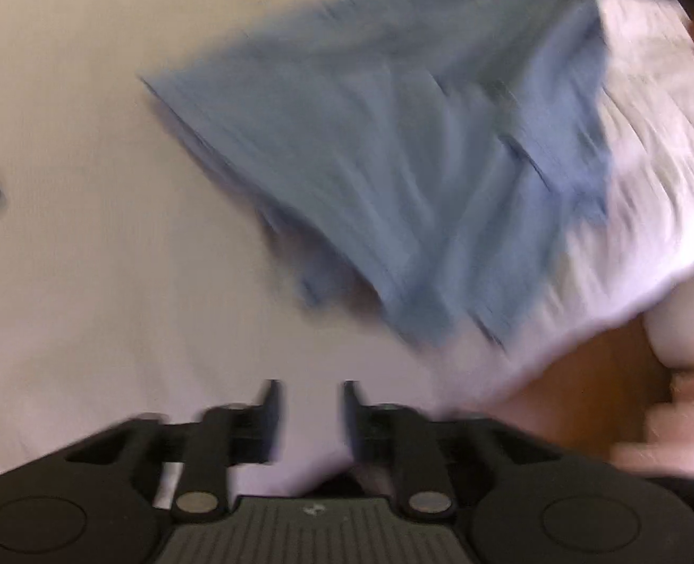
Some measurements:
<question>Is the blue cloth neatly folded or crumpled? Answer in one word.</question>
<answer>Crumpled</answer>
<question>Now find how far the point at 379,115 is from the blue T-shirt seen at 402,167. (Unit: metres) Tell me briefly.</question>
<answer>About 0.044 m apart.</answer>
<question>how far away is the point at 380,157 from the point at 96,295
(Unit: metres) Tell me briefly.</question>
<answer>My estimate is 0.195 m.</answer>
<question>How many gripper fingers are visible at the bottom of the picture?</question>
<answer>Two fingers</answer>
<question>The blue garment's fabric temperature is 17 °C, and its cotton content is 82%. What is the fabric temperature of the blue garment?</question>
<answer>The blue garment's fabric temperature is 17 °C.</answer>
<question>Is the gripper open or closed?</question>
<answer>The gripper is open, with a gap between its fingers.</answer>
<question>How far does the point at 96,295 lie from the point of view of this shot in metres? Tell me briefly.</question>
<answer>0.195 m or so.</answer>
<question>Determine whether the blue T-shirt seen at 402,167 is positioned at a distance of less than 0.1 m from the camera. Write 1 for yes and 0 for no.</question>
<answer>0</answer>
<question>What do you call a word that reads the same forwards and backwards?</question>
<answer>A palindrome</answer>
